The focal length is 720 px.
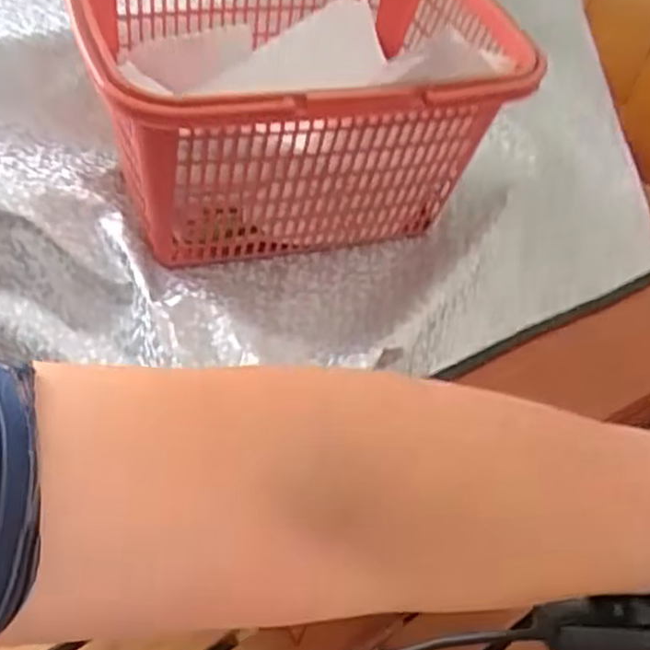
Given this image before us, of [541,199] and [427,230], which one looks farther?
[541,199]

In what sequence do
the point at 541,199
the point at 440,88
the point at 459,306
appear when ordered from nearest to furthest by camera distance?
the point at 440,88, the point at 459,306, the point at 541,199

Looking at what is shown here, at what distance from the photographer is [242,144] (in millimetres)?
535

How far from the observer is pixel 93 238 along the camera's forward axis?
0.615 metres

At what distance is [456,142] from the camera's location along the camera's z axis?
61.1 centimetres

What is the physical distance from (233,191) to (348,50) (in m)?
0.237

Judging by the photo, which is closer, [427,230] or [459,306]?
[459,306]

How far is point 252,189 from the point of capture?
578 mm

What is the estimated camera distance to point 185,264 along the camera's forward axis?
62.4 centimetres

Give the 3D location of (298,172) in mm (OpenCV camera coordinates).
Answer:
(-23, -110, 576)

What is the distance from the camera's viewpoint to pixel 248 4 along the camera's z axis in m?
0.707

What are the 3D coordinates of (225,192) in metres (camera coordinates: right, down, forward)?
(-0.079, -0.097, 0.572)

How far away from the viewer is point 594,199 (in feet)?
2.507

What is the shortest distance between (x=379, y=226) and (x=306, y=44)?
0.184 m

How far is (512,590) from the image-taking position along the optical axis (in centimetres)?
25.1

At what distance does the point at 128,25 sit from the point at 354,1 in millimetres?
205

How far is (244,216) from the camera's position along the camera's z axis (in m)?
0.600

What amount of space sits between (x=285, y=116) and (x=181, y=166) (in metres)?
0.085

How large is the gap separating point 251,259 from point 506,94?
9.11 inches

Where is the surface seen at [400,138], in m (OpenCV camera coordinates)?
(0.053, -0.133, 0.582)

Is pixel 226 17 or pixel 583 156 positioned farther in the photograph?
pixel 583 156

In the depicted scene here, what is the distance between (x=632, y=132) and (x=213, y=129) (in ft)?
4.752

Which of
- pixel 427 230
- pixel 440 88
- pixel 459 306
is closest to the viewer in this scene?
pixel 440 88
